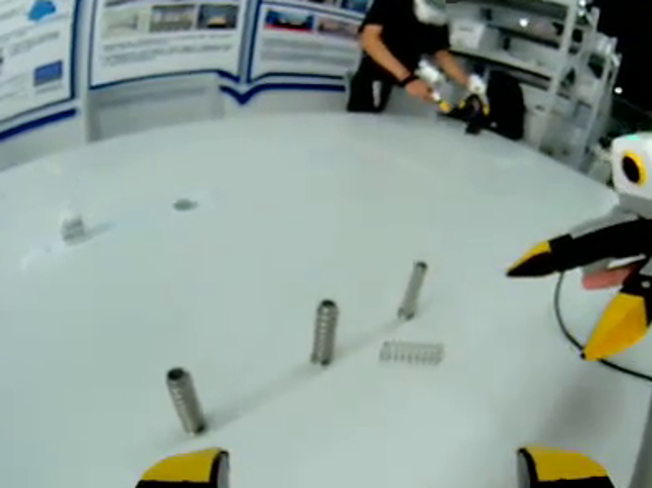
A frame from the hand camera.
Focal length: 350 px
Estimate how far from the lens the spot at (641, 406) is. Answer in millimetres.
220 millimetres

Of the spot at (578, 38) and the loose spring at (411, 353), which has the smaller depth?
the loose spring at (411, 353)

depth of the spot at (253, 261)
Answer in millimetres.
376 millimetres

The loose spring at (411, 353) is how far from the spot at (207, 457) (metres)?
0.216 metres

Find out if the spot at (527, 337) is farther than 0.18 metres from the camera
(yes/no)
yes

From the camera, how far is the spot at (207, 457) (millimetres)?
88 millimetres

